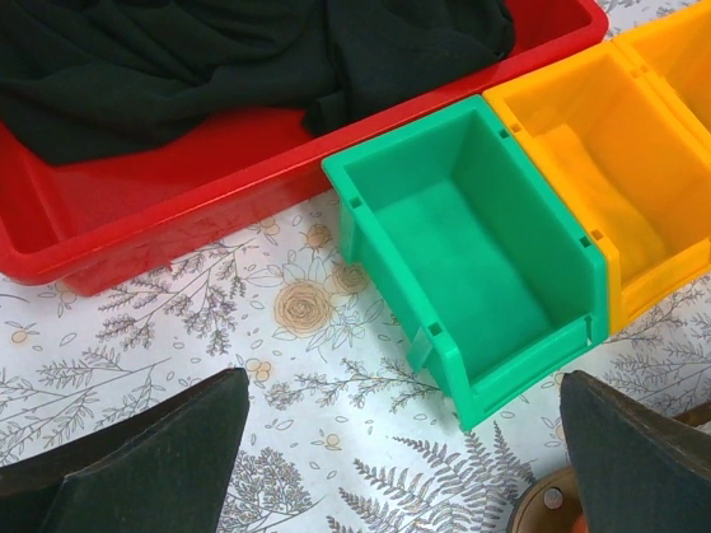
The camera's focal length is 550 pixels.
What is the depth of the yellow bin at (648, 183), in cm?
39.0
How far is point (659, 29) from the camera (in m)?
0.413
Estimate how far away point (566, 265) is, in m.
0.350
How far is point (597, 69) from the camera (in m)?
0.401
